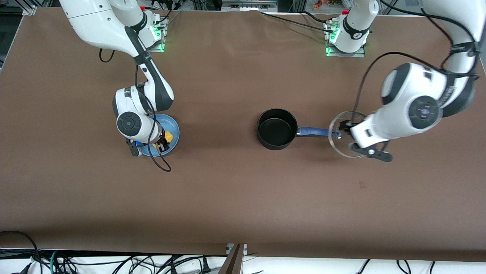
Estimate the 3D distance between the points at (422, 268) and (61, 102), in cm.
169.5
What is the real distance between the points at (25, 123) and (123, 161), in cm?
50.8
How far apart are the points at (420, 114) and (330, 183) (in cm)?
58.2
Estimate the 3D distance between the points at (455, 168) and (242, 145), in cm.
92.2
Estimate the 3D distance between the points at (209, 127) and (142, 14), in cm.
60.2
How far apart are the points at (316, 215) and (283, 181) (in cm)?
18.6
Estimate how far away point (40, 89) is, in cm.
118.7
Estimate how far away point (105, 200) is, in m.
1.025
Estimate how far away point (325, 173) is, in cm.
105.6
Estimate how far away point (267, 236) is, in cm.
97.9
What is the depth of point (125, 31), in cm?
66.9
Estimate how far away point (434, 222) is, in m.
0.996
